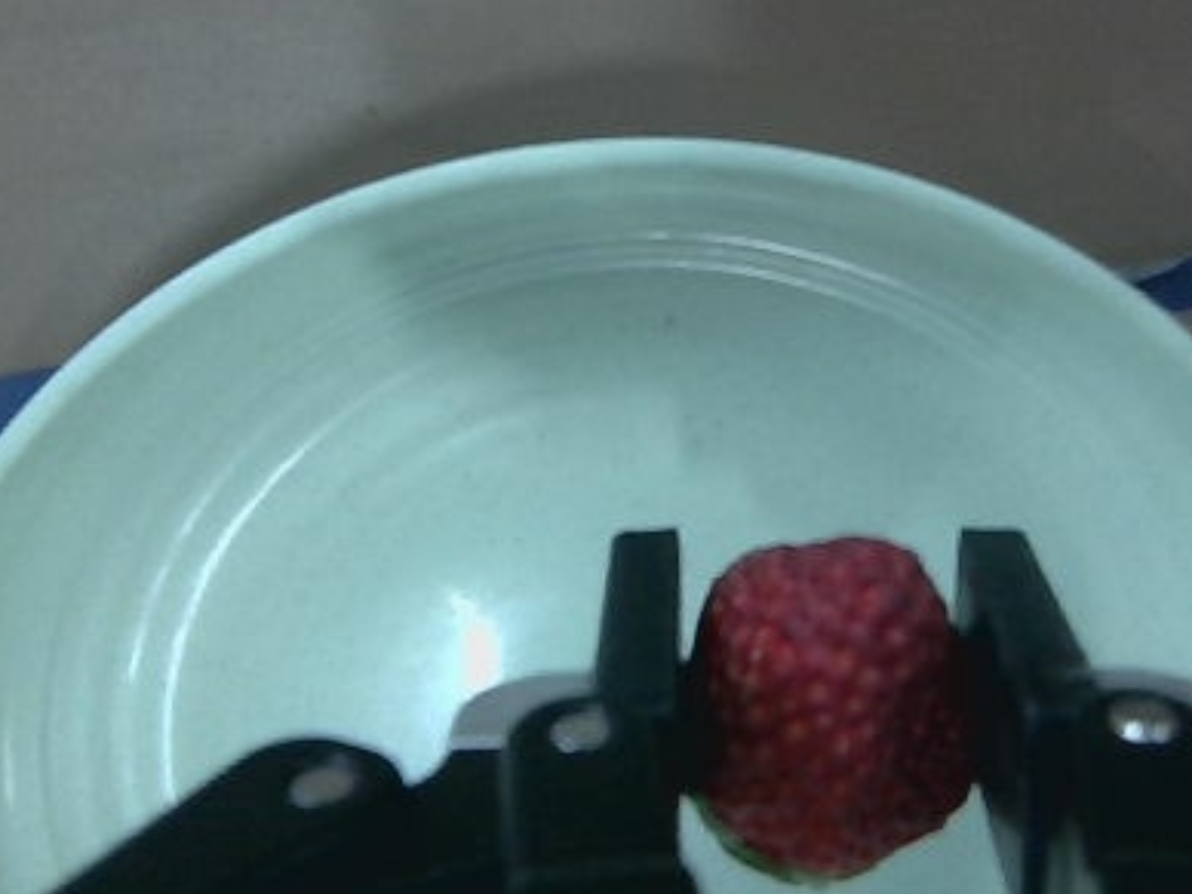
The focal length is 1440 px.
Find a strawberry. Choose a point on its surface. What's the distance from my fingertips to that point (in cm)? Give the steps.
Where the fingertips would meet: pixel (826, 611), depth ≈ 15.9 cm
Strawberry: pixel (824, 674), depth ≈ 13.1 cm
Ahead = object depth − fingertip depth = 13.1 − 15.9 = -2.8 cm
Right of the fingertips ≈ -0.2 cm
Down from the fingertips ≈ -0.1 cm
Straight-line distance = √(ahead² + right² + down²) = √((-2.8)² + (-0.2)² + (-0.1)²) = 2.8 cm
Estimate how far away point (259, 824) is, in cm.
9.9
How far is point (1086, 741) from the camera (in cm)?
10.9
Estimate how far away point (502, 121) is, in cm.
18.6
